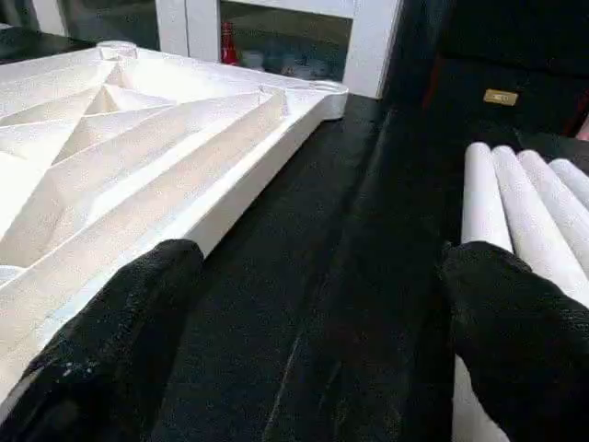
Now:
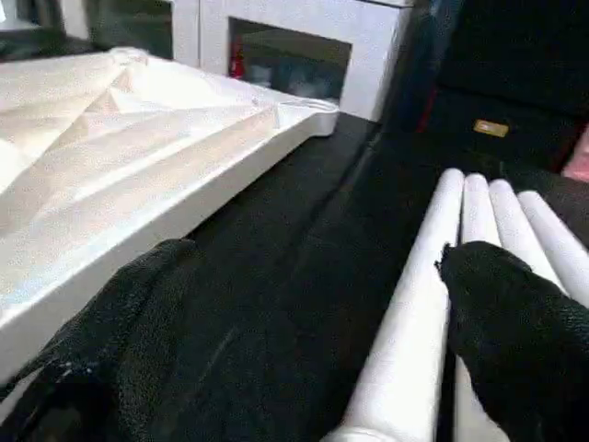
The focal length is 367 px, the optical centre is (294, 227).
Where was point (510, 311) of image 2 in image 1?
on the gripper
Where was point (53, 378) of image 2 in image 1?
on the gripper
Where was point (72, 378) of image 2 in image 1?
on the gripper
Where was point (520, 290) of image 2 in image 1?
on the gripper
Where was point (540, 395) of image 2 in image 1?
on the gripper
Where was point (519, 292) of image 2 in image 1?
on the gripper
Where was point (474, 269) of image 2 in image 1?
on the gripper
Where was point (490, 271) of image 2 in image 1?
on the gripper
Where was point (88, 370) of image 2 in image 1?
on the gripper
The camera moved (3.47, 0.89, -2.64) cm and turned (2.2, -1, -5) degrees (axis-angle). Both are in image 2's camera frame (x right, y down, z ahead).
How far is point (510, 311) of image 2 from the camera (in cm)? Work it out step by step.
In image 1: it moves with the camera, so can't triangulate
Depth ≈ 7.1 cm
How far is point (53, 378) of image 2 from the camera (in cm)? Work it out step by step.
In image 1: it moves with the camera, so can't triangulate
Depth ≈ 5.5 cm
